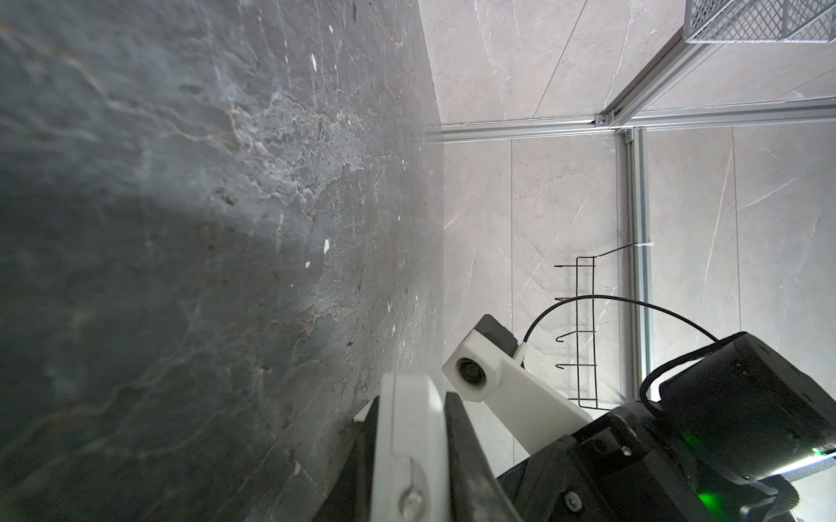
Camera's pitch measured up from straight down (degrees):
80
